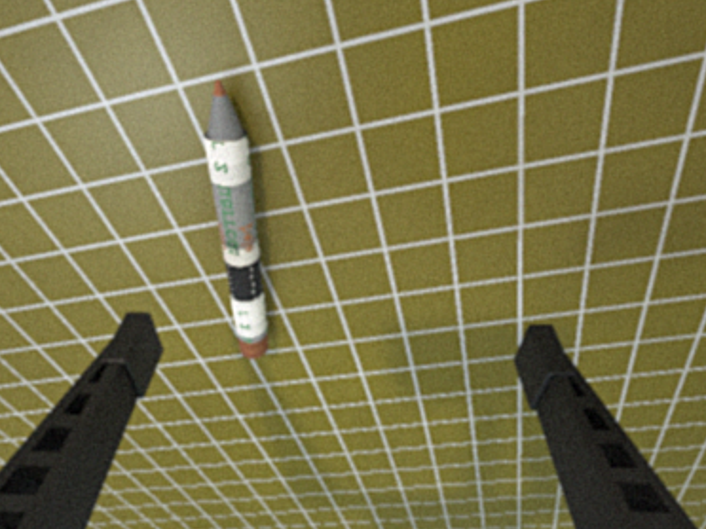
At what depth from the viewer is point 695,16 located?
4.13 inches

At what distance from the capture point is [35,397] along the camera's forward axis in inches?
8.61

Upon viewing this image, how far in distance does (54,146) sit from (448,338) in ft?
0.515

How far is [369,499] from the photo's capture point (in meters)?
0.284

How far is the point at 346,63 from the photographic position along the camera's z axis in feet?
0.371

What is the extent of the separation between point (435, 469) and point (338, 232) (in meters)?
0.175

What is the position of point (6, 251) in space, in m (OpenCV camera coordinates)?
(-0.128, -0.005, 0.157)

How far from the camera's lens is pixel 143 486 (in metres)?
0.280

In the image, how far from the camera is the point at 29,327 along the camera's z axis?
0.605ft

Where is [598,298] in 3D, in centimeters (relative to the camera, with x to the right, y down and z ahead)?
(9.3, 1.2, 16.7)

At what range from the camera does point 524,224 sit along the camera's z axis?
146 mm

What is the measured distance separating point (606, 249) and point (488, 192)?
0.163 feet

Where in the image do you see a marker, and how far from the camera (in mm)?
(236,222), 133 mm

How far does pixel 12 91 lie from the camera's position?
0.391 feet
